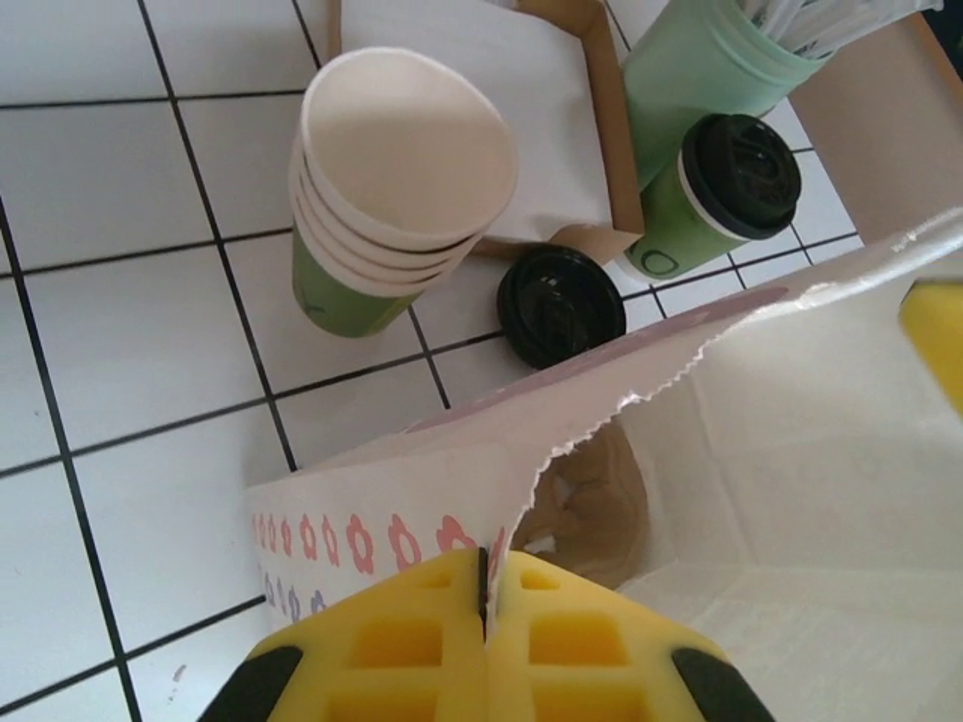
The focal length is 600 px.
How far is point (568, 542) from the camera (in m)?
0.335
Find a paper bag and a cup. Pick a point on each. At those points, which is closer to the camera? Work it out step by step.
Paper bag: at (793, 435), depth: about 23.7 cm
Cup: at (727, 194), depth: about 35.9 cm
Comparison: 23.7 < 35.9
Closer to the camera: paper bag
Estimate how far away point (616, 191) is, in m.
0.438
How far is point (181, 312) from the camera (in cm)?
33.0
